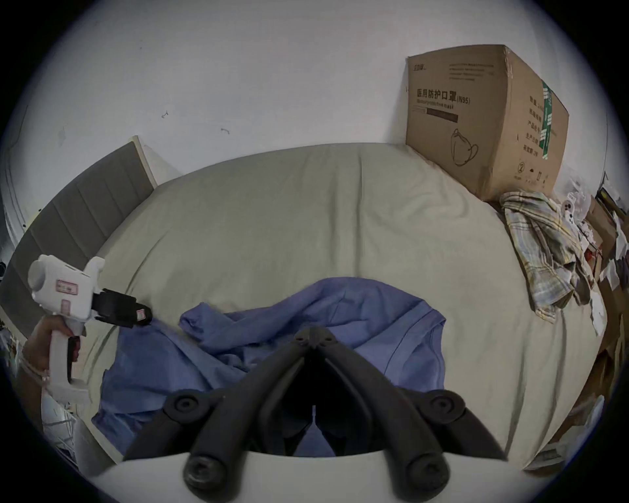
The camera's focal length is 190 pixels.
Measured in 3D, the distance from pixel x=313, y=201 to pixel x=200, y=207 is 338 mm.
Between pixel x=311, y=235 and pixel x=363, y=278, the distance is 129 mm.
Comparing how far pixel x=370, y=302 and pixel x=313, y=201 are from the camera, the nearer is pixel x=370, y=302.
From the viewpoint of this photo, pixel x=335, y=313 is 203 mm away.
Along the camera's viewing axis, pixel x=311, y=235 is 321 mm out.
The camera sees pixel x=363, y=278 at a depth of 231 mm.
